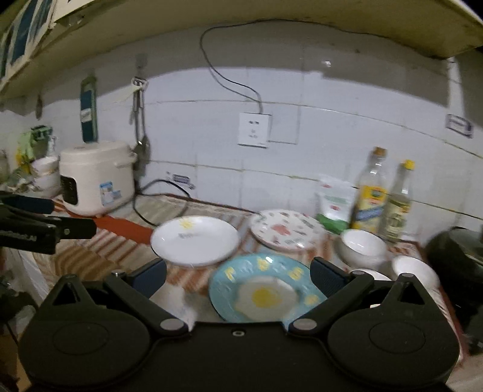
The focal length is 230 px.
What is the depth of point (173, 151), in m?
0.707
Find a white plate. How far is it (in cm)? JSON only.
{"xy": [187, 241], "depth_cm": 52.4}
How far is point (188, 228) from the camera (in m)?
0.565
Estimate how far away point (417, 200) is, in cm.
52.1
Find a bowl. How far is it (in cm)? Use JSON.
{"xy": [373, 249], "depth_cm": 46.8}
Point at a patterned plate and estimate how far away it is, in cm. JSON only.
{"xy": [257, 287], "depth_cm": 39.9}
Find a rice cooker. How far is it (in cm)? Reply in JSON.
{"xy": [96, 172], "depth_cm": 54.5}
